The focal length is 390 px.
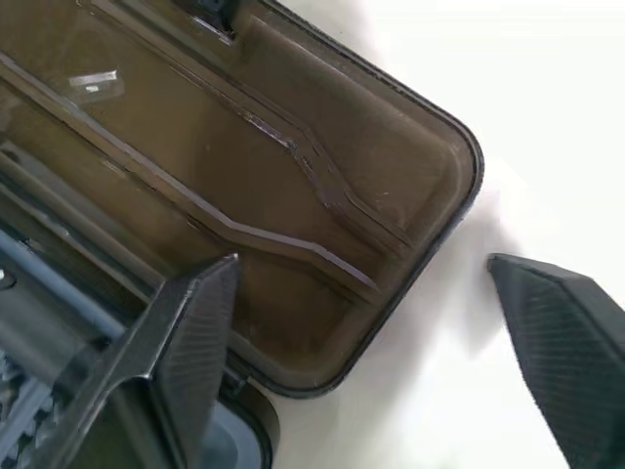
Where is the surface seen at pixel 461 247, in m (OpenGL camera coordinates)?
(0.041, -0.004, -0.104)

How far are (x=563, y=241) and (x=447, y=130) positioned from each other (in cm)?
4.4

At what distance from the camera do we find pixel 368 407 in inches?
4.22

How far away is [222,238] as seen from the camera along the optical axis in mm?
107

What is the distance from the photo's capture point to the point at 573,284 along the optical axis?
0.235 ft

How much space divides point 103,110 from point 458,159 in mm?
102

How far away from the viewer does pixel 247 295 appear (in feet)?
0.35

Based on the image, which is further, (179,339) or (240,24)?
(240,24)

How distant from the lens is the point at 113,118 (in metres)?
0.11

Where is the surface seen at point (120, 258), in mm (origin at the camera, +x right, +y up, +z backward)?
(-53, -7, -108)

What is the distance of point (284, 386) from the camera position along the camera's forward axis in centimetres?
10.4

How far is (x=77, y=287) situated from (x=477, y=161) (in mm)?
110

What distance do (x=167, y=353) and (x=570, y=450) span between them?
73 mm

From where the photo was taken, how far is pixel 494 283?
0.10 metres

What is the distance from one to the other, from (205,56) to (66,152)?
49 mm

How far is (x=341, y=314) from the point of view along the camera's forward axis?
0.10 m

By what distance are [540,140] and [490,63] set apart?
25 mm

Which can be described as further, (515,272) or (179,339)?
(515,272)

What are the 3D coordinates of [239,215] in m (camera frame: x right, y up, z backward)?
(-0.019, 0.005, -0.107)

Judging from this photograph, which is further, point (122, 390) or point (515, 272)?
point (515, 272)

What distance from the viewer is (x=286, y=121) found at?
10.7cm
